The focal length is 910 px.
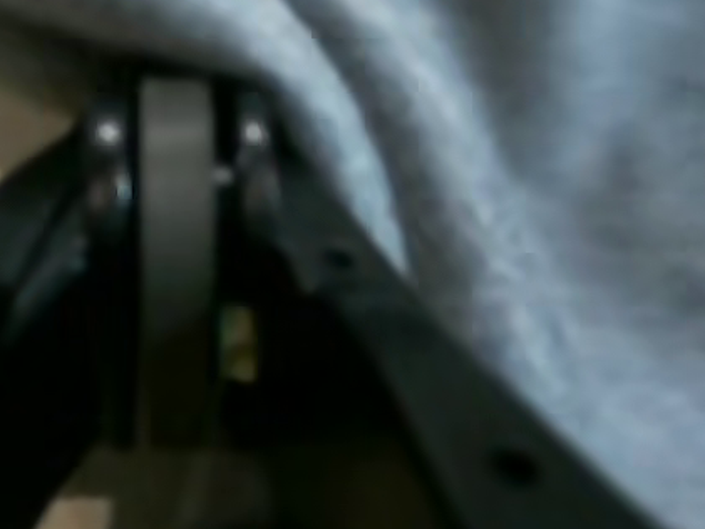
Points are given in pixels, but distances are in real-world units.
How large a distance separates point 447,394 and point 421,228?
0.050m

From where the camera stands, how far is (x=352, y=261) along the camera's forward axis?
89mm

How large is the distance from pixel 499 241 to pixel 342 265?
41 mm

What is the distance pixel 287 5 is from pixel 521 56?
0.118 ft

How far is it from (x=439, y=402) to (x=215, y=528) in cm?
4.6

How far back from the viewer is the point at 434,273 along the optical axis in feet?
0.402

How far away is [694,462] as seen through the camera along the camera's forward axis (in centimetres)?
14.1

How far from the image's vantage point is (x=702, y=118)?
14.5 cm

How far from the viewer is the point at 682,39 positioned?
0.470 feet

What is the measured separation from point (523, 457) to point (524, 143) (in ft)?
0.233

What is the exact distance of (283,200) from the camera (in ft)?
0.322

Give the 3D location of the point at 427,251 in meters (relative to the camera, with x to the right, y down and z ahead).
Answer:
(0.009, -0.002, 0.122)

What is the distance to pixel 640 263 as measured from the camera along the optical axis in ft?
0.464

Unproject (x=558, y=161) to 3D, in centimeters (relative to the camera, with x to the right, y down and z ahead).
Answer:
(2.8, -1.5, 13.5)

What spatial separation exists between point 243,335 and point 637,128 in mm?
71

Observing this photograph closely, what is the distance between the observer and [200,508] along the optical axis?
10.7cm

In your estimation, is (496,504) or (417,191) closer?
(496,504)

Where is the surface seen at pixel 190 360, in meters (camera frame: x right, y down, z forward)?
(-0.018, 0.010, 0.099)

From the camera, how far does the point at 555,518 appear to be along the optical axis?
0.065 meters

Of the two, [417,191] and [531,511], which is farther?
[417,191]
